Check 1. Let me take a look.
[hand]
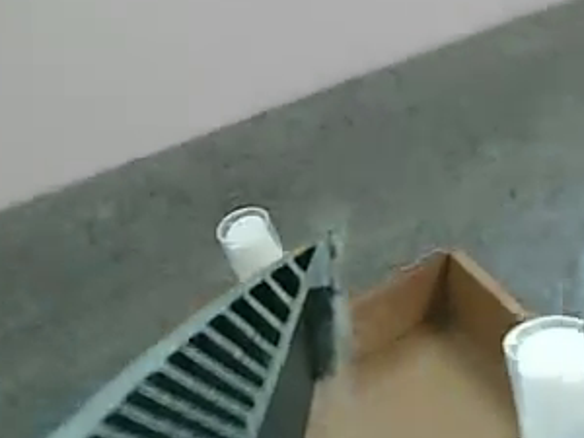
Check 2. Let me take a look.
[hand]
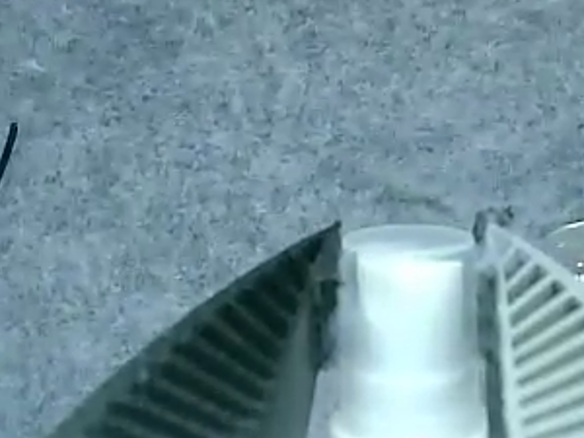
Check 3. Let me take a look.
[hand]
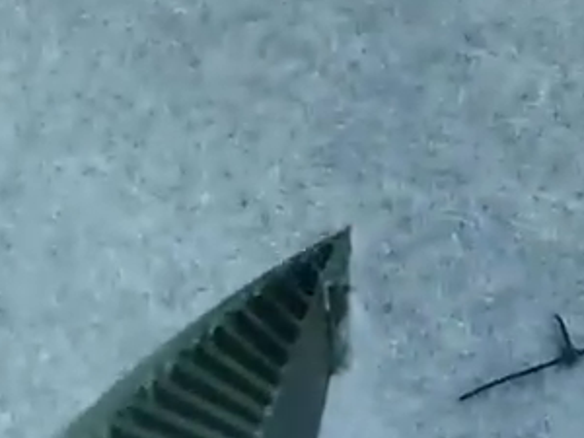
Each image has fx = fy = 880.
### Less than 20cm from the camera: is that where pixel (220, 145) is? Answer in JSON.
{"value": false}

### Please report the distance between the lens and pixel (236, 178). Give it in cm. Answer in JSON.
{"value_cm": 30.4}

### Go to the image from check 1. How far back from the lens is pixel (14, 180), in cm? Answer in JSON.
{"value_cm": 50.9}

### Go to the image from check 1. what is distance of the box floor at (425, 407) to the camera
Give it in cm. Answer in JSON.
{"value_cm": 40.0}

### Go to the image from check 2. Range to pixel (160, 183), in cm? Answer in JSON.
{"value_cm": 26.3}

